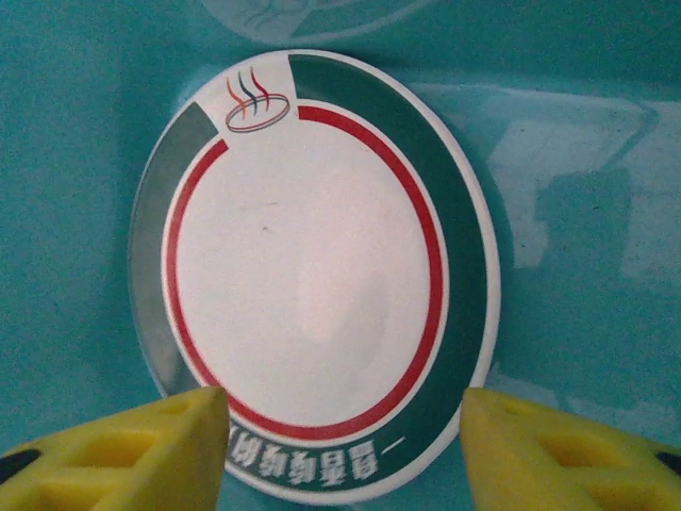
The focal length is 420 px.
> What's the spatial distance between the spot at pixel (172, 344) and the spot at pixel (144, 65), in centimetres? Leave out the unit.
12.9
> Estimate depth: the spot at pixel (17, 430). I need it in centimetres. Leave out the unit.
18.0
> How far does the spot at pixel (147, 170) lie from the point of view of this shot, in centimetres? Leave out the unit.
20.2
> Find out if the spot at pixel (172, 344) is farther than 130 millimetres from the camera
Yes.
